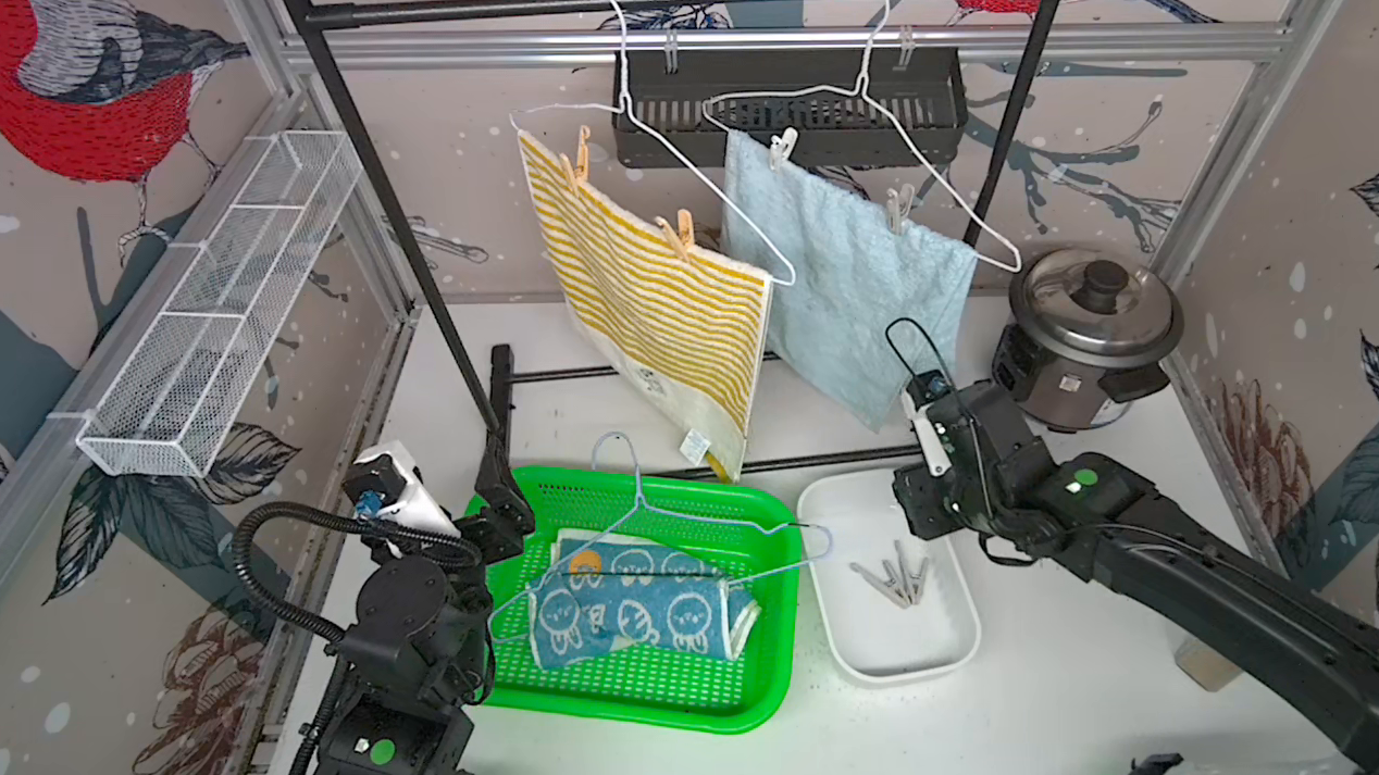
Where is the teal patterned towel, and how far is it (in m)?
(600, 595), 0.880 m
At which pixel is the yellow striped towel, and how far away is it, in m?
(685, 323), 0.857 m
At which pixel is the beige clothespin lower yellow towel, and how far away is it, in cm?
(682, 237), 75.0 cm
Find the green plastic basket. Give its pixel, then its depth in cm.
(747, 519), 91.3 cm
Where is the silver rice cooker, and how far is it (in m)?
(1088, 334), 0.945 m
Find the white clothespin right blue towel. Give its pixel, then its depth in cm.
(896, 204), 76.3 cm
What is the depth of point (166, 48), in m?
0.800
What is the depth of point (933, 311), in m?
0.822
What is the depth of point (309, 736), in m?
0.536
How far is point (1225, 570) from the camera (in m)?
0.498
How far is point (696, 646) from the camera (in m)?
0.841
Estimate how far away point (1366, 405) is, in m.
0.823
